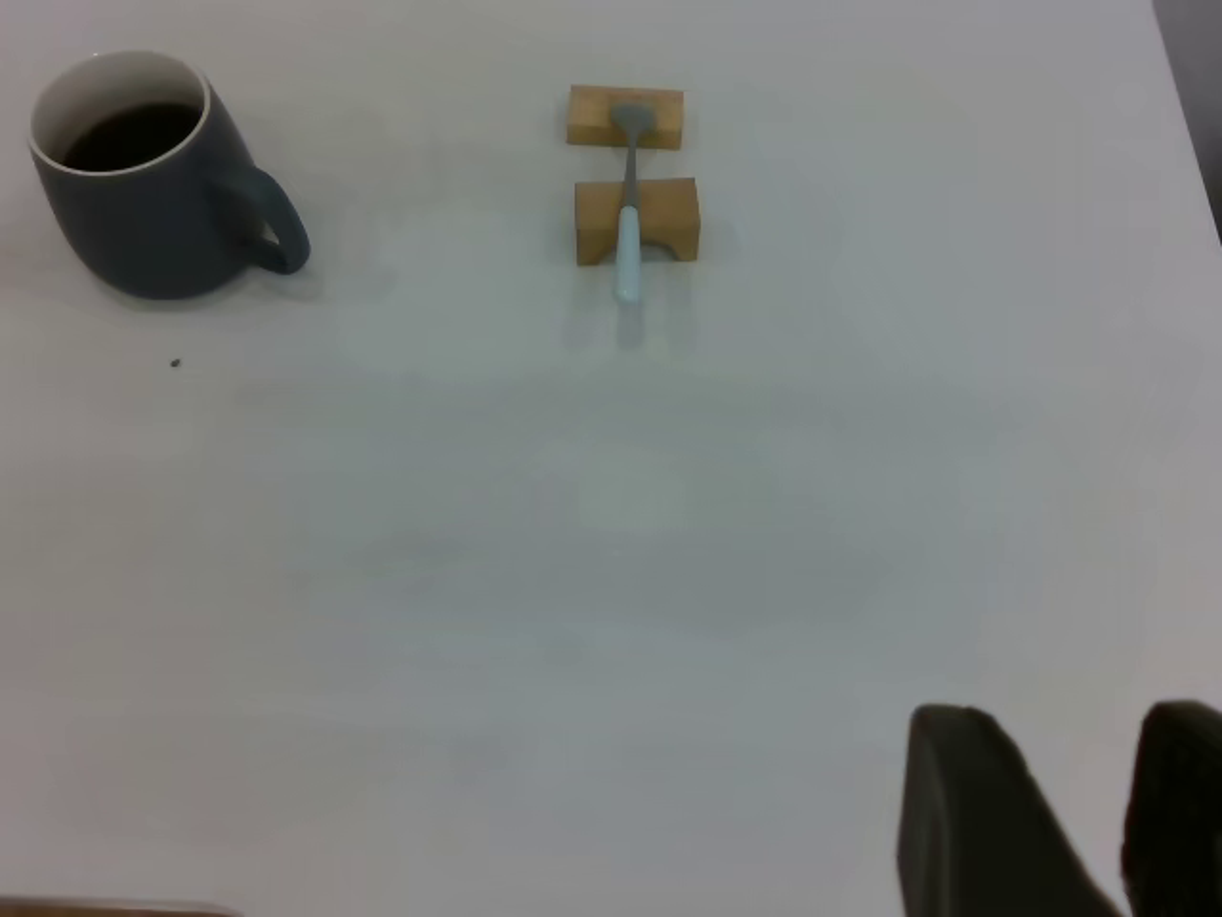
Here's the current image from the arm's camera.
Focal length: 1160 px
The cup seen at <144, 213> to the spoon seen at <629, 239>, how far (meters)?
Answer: ~0.219 metres.
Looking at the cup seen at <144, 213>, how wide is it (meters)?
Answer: ~0.095 metres.
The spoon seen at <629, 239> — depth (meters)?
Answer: ~0.556 metres.
